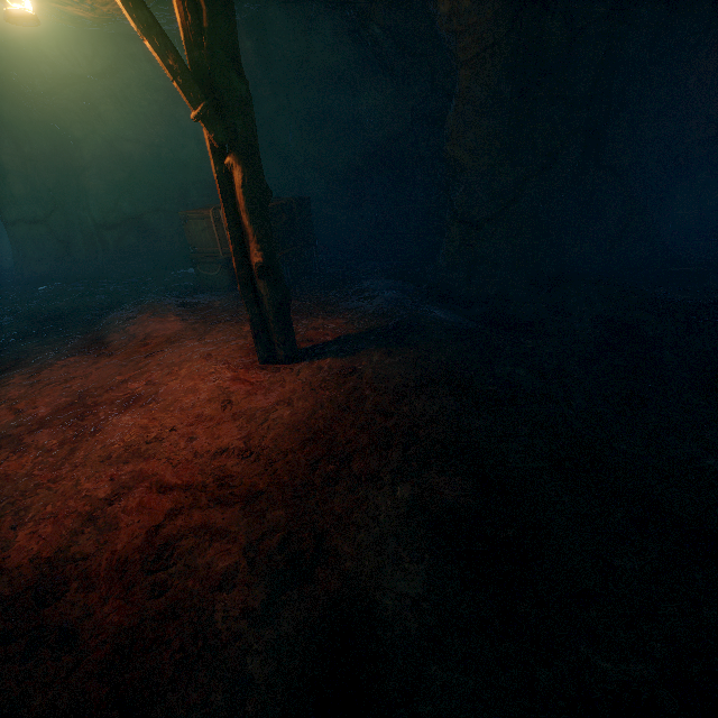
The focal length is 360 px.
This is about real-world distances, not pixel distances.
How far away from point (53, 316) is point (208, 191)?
5538 millimetres

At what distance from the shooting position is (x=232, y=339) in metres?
5.68

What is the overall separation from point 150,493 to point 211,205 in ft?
22.2

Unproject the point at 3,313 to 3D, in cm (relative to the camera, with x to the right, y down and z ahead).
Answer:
(-792, -101, 801)

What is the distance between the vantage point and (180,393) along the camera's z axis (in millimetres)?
4301

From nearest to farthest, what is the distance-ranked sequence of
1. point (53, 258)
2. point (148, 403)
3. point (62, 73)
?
1. point (148, 403)
2. point (62, 73)
3. point (53, 258)

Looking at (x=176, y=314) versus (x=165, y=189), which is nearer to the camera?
(x=176, y=314)

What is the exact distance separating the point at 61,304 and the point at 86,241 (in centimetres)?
326

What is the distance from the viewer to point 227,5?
3.21 m

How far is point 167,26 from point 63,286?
6590 mm

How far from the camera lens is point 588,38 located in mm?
5547

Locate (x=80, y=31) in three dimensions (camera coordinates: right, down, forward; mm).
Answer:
(-5833, -6843, 7512)

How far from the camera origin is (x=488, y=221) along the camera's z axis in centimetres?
602

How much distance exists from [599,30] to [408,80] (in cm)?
321

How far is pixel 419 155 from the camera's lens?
26.7ft

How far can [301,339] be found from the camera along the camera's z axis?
553cm

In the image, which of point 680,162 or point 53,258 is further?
point 53,258

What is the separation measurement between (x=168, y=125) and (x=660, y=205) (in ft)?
41.4

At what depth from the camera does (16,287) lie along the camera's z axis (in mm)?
10016

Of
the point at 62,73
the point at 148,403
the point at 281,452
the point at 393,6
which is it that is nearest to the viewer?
the point at 281,452

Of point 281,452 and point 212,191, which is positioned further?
point 212,191

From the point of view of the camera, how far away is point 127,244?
10.7 metres

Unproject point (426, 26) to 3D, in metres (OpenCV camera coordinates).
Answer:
(1.18, -5.77, 6.23)
